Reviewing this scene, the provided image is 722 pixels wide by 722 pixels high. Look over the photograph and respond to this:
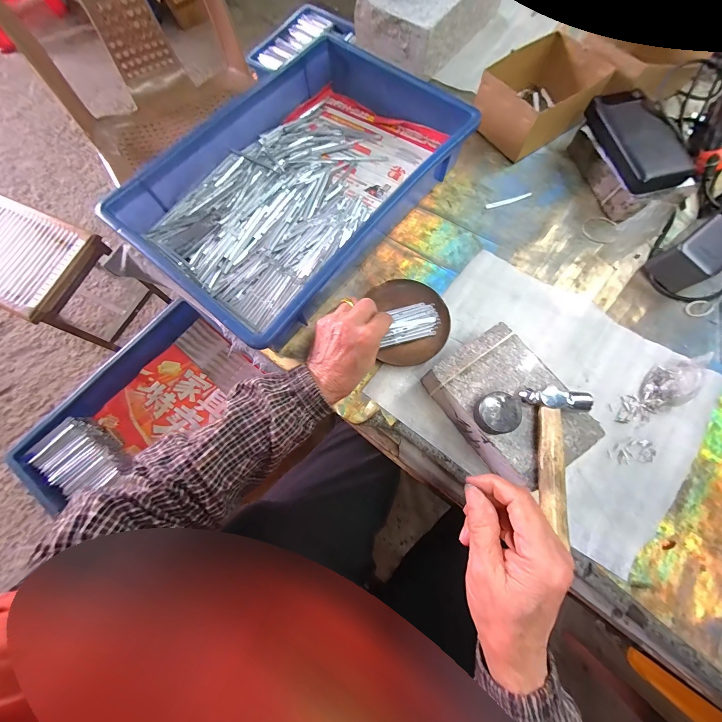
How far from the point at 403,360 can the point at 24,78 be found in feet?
6.649

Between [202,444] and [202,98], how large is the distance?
868 mm

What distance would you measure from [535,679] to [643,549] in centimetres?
22.6

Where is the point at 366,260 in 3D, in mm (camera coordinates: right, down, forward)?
(8, -140, 430)

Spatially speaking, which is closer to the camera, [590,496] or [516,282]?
[590,496]

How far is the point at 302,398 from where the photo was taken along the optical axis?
304 mm

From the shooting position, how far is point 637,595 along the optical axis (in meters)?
0.313

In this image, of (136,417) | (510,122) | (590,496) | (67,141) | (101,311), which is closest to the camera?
(590,496)

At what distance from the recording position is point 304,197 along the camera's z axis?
43.4cm

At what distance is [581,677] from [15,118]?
250.4 centimetres

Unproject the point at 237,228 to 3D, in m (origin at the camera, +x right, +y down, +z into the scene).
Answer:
(-0.165, -0.177, 0.410)

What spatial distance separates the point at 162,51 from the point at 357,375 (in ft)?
2.906

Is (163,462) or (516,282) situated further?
(516,282)

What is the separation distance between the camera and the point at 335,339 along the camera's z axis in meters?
0.310

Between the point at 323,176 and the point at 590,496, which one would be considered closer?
the point at 590,496

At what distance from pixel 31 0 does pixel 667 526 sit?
245.9cm

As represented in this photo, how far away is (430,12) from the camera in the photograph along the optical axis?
1.499 ft

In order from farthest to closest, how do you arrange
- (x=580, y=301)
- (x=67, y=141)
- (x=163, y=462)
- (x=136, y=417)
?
(x=67, y=141) > (x=136, y=417) > (x=580, y=301) > (x=163, y=462)

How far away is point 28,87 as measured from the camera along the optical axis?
4.088ft

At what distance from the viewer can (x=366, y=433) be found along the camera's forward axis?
1.235 feet

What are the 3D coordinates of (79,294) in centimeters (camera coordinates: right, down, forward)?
(-92.6, -22.0, 101.2)

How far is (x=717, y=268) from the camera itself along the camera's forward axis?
0.358 metres

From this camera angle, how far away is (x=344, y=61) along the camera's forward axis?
0.479 metres
